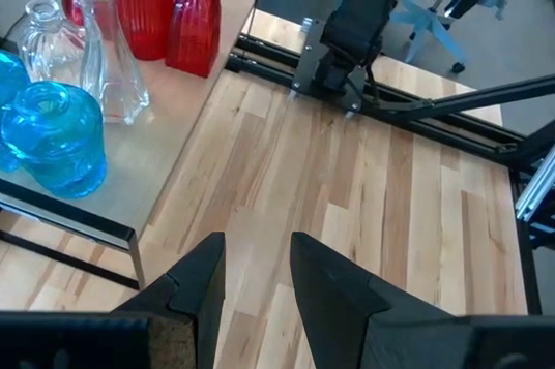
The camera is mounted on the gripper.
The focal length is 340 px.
Is the blue vase at (x=51, y=125) too wide to fit in a gripper that opens to 3.3cm?
A. No
B. Yes
B
So to get the red vase at (x=196, y=17) to the blue vase at (x=51, y=125), are we moving it closer to the camera or farther from the camera?
A. farther
B. closer
B
Is the blue vase at (x=51, y=125) to the left or right of the red vase at (x=196, y=17) in the image?
A. left
B. right
A
For the red vase at (x=196, y=17) to reach the blue vase at (x=51, y=125), which vertical direction in the image does it need to move?
A. down
B. up
A
